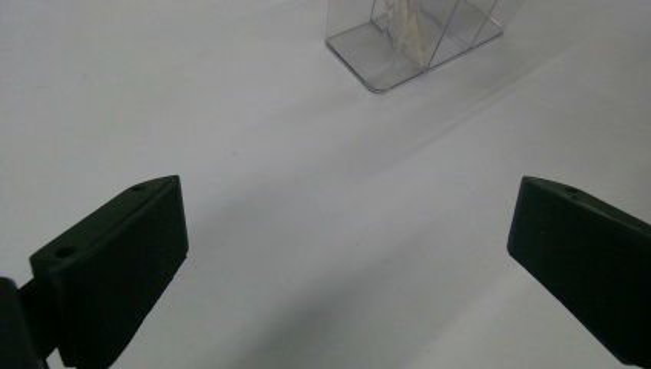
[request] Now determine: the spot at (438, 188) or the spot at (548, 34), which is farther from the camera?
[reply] the spot at (548, 34)
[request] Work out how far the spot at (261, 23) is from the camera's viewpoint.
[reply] 23.3 centimeters
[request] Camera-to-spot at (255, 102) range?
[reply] 19.9 centimeters
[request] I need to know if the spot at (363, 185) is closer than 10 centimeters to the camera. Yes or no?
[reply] no
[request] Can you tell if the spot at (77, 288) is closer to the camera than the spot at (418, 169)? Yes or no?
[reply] yes
